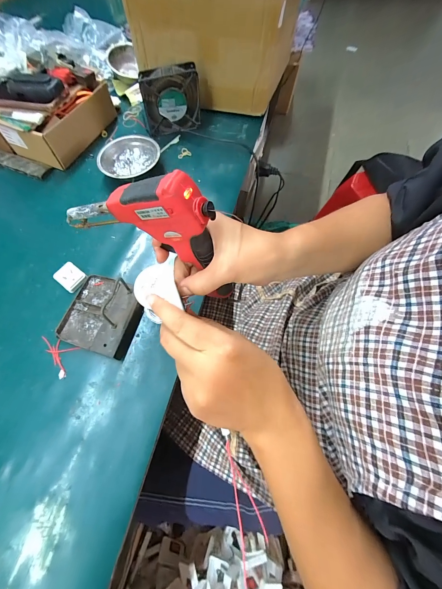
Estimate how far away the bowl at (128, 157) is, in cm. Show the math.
Edges: (97, 157), (159, 157)
True size ≈ 13.4 cm
Size in pixels = 159 − 97 = 62 px
Focal length ≈ 260 px
Depth = focal length × true size / size in pixels = 260 × 13.4 / 62 = 56.2 cm
